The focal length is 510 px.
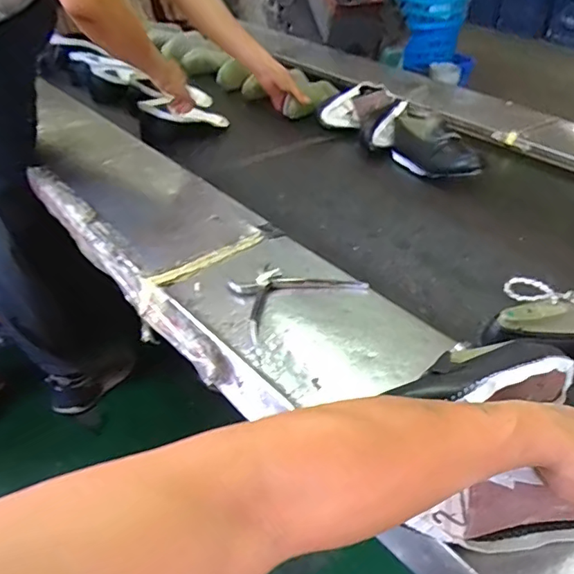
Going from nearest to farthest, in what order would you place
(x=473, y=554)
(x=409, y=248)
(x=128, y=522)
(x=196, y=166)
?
1. (x=128, y=522)
2. (x=473, y=554)
3. (x=409, y=248)
4. (x=196, y=166)

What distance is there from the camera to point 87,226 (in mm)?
950

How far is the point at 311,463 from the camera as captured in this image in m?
0.270

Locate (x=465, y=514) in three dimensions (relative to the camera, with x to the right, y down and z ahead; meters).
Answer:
(0.147, 0.187, 0.387)

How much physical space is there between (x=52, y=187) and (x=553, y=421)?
3.243 feet

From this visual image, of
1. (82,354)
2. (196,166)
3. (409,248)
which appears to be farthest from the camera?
(82,354)

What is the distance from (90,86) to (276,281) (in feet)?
4.506

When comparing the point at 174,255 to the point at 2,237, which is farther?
the point at 2,237

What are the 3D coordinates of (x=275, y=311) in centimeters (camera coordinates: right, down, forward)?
(-1.2, 3.6, 70.1)

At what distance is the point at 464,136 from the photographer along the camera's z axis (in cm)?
125.4

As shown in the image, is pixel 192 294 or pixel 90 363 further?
pixel 90 363

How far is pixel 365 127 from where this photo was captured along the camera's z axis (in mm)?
1198

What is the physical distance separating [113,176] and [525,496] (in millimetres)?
994

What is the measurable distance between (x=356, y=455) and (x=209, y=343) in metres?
0.402

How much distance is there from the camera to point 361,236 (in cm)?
92.0

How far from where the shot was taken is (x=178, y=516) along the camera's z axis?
9.23 inches

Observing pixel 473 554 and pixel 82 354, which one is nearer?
pixel 473 554

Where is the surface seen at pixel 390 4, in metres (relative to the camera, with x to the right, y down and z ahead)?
(0.474, -1.222, 2.429)

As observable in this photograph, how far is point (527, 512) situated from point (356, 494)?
0.213 metres

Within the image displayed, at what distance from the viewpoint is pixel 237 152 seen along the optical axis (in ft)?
4.162

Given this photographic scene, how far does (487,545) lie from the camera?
0.398 m

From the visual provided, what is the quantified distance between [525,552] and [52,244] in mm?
1255

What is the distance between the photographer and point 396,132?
1218mm
